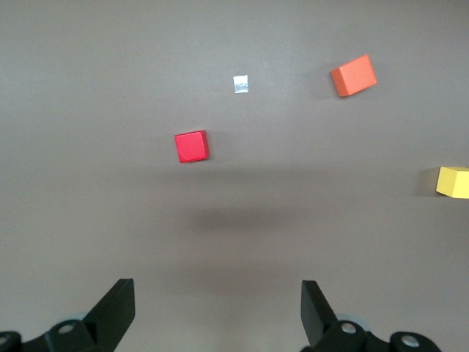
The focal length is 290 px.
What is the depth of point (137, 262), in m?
0.592
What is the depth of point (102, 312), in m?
0.116
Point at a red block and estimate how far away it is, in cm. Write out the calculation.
Position in the image: (191, 143)
Opposite edges: (177, 149), (207, 144)
Apparent size = √((207 - 177)² + (149 - 144)²) = 30 px
Real size ≈ 5.3 cm
Distance from the camera = focal length · real size / apparent size = 290 · 5.3 / 30 = 51.2 cm
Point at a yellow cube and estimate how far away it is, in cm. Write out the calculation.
Position in the image: (453, 179)
Opposite edges: (452, 197), (453, 167)
Apparent size = √((453 - 452)² + (197 - 167)²) = 30 px
Real size ≈ 5.5 cm
Distance from the camera = focal length · real size / apparent size = 290 · 5.5 / 30 = 53.2 cm
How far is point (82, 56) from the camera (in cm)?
50.6
